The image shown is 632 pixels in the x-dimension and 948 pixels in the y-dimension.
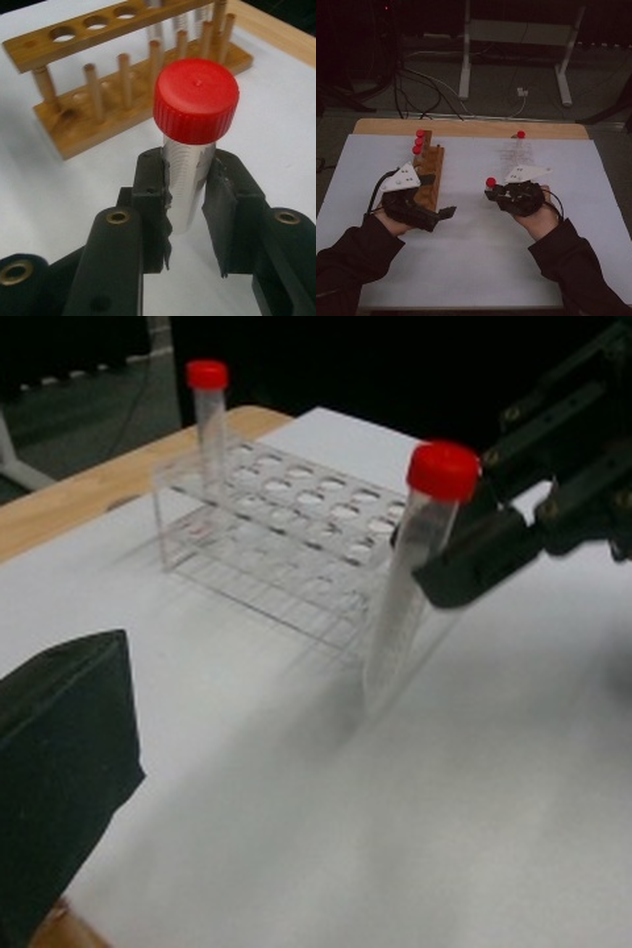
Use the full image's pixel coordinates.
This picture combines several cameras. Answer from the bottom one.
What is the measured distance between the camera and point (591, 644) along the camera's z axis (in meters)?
0.355

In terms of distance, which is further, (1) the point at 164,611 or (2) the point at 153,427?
(2) the point at 153,427

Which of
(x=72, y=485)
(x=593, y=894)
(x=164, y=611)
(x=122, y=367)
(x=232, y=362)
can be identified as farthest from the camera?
(x=122, y=367)

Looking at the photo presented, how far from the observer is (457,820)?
0.261m

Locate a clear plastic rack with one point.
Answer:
[285, 538]

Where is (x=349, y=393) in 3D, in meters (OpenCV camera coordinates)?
(0.073, -0.520, 1.245)

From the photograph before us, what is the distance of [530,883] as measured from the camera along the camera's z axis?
0.239 meters

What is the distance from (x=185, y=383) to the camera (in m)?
1.450

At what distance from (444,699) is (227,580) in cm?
16.3

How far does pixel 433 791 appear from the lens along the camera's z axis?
0.273 meters

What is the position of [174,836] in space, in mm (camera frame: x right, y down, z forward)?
(-61, 88, 252)

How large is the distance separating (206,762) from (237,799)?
1.03 inches

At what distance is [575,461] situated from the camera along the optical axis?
8.21 inches

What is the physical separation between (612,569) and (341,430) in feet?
0.995

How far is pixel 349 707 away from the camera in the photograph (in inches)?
12.24

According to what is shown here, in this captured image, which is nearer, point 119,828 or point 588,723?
point 119,828

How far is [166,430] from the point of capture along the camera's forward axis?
1987 millimetres

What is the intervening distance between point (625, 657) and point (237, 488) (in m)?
0.261
